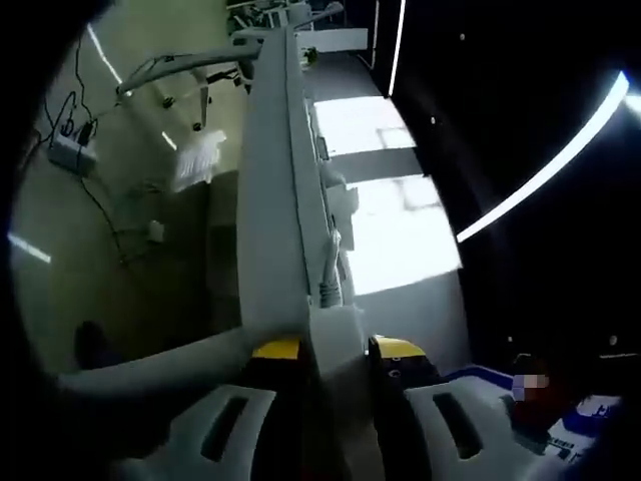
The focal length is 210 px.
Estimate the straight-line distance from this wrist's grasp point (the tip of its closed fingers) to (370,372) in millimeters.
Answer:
45

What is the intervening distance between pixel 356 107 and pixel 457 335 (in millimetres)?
4536

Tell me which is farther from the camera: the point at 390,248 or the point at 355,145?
the point at 355,145

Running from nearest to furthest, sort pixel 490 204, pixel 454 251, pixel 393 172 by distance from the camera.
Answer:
1. pixel 490 204
2. pixel 454 251
3. pixel 393 172

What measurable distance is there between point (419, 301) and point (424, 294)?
12.0 cm

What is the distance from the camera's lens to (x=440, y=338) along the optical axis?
2.433m

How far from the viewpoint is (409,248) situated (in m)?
2.774

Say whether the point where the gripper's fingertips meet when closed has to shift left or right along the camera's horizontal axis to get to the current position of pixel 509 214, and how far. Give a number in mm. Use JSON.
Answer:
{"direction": "right", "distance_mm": 2001}

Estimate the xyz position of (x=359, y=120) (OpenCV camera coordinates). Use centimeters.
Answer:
(47.1, -233.7, 363.3)

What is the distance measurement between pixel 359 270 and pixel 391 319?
776 mm

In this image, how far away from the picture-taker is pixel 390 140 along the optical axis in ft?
11.348

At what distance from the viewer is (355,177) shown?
121.04 inches

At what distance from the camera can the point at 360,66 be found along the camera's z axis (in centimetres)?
432.1

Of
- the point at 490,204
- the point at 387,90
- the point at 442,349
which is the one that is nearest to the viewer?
the point at 490,204

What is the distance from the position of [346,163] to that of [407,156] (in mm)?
1070

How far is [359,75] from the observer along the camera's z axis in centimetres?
417.2

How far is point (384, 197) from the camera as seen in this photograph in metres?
2.991

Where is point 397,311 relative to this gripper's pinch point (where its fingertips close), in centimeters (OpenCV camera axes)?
(81.0, 87.0, 242.5)

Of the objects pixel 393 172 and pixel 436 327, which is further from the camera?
pixel 393 172

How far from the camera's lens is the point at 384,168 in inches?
123.48

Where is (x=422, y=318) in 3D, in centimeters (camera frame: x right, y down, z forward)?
(116.9, 104.3, 251.8)

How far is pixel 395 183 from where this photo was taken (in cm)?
307.0

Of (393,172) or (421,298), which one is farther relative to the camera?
(393,172)

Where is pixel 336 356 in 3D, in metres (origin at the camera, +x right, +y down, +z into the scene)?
(0.000, 0.054, 0.087)

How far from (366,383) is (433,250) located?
9.885 ft

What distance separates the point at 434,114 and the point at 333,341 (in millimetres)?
3571

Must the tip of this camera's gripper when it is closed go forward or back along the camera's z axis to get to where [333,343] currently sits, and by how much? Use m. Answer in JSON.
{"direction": "back", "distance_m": 0.035}
